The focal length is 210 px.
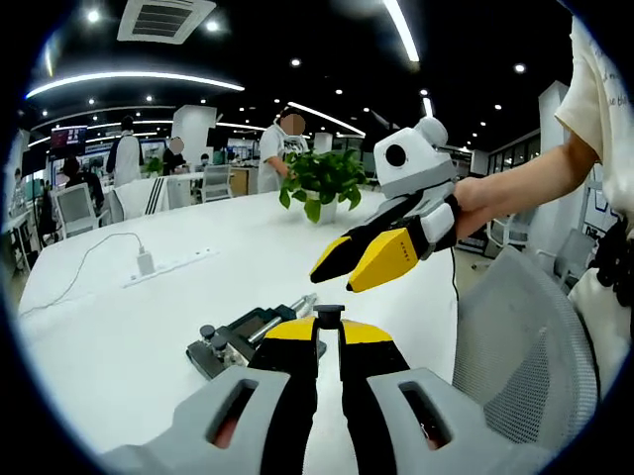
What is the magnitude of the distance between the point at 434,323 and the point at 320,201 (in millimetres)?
549

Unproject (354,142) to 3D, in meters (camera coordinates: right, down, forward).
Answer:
(0.808, -2.449, 5.402)

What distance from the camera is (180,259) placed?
438mm

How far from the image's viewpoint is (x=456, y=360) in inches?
9.23

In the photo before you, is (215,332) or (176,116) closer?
(215,332)

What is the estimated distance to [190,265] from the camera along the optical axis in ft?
1.38

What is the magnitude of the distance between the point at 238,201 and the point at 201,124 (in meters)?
4.82

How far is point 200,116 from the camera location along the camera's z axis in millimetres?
4131

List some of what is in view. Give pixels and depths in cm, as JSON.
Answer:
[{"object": "dark rubber stopper", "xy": [327, 313], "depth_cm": 11.4}, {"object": "vise", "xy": [249, 332], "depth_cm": 23.8}]

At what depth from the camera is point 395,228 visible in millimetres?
137

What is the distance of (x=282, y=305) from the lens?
0.28m

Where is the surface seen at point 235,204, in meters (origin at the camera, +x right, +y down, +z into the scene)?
(-0.479, -0.140, 1.044)

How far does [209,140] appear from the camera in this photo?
3344mm

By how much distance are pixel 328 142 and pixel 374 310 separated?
580.5 centimetres

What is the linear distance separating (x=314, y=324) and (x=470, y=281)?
84.22 inches

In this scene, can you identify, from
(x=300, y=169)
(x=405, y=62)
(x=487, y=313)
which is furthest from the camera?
(x=405, y=62)

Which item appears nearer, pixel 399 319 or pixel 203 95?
pixel 399 319

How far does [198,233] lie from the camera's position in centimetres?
61.5
